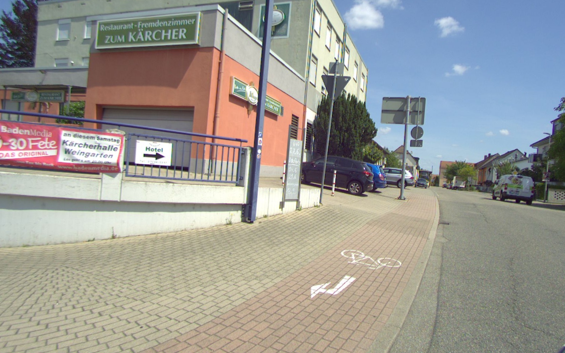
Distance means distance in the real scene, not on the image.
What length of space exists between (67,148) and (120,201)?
1.16 meters

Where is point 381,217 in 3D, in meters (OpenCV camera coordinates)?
(2.67, 1.05, 9.40)

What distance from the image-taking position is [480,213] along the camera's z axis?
13.2 meters

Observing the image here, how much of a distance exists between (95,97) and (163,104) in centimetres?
321

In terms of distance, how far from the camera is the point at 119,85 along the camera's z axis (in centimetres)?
1275

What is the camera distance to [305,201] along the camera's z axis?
9.01 m

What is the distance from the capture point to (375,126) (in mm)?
20307

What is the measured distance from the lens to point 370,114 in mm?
20906

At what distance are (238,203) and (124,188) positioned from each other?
7.42 feet

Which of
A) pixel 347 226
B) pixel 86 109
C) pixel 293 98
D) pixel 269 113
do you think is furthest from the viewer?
pixel 293 98

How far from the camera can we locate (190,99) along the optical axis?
11.6m

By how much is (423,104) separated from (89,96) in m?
14.2

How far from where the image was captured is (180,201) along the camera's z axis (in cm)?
657

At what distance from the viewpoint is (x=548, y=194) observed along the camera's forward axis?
118 ft

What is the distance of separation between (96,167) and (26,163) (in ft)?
3.48

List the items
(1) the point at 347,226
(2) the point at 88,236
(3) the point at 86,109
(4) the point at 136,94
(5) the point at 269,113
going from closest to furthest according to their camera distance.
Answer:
(2) the point at 88,236
(1) the point at 347,226
(4) the point at 136,94
(3) the point at 86,109
(5) the point at 269,113

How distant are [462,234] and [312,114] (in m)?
13.7

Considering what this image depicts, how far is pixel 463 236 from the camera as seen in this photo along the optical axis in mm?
8280

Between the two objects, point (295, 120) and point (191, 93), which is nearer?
point (191, 93)

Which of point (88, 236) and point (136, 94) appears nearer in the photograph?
point (88, 236)

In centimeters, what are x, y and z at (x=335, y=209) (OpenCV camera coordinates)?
(141, 84, 919)

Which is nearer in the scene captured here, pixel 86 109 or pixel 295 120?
pixel 86 109

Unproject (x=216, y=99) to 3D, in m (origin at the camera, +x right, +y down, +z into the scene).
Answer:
(-2.18, -2.47, 11.67)
